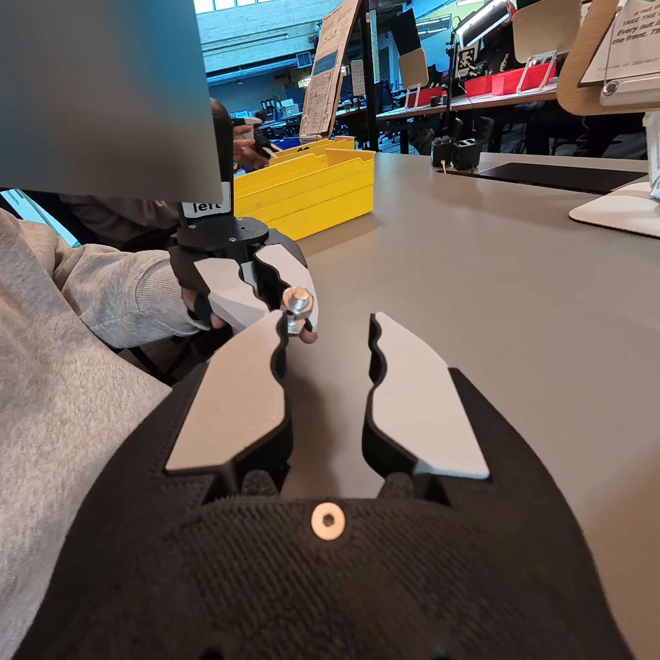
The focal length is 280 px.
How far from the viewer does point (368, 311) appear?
0.31 meters

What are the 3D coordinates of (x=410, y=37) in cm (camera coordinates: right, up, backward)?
(60.3, 218.8, -207.3)

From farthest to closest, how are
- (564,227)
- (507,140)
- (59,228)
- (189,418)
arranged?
(507,140) → (59,228) → (564,227) → (189,418)

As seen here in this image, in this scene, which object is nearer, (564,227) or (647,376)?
(647,376)

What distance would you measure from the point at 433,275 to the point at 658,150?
0.30 metres

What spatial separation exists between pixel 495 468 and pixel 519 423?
154 mm

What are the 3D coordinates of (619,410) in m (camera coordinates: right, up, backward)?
(0.187, -0.052, -0.179)

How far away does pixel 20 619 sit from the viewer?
136 mm

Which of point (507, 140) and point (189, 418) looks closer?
point (189, 418)

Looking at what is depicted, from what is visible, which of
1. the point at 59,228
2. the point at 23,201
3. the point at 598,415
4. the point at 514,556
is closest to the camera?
the point at 514,556

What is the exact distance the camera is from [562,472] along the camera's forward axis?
0.16 metres

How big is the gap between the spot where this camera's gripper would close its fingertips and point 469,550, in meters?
0.11

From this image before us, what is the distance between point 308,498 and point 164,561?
0.15 meters

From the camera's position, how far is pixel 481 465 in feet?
0.21

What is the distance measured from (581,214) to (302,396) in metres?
0.44

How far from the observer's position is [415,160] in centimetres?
85.3

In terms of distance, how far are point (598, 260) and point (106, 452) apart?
488 millimetres

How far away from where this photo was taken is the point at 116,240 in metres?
0.93

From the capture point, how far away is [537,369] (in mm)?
214

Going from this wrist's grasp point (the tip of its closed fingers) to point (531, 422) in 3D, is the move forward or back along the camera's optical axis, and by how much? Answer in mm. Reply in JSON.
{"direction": "forward", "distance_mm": 39}

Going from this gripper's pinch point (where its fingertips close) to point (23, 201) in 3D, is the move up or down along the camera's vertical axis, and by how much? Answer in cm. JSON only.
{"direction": "up", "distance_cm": 80.5}

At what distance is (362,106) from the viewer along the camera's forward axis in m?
3.79

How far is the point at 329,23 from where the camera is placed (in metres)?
1.13

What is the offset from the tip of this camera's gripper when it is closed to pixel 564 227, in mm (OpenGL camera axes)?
(311, 128, -221)

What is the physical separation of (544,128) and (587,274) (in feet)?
7.33

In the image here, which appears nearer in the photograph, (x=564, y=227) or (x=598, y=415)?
(x=598, y=415)

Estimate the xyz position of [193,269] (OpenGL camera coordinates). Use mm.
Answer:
(-94, 42, -191)
